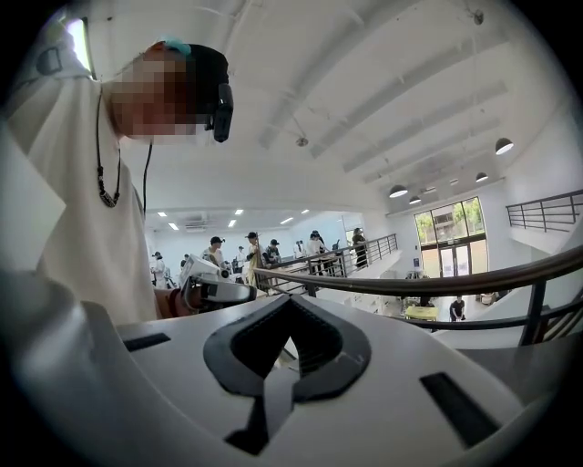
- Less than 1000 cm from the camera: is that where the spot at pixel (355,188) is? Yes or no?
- Yes.
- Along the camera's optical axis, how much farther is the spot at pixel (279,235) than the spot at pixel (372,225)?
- About 111 cm.
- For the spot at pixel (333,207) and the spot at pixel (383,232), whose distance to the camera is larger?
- The spot at pixel (383,232).
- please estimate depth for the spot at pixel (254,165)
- About 271 cm.
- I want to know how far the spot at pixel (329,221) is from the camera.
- About 600 cm.
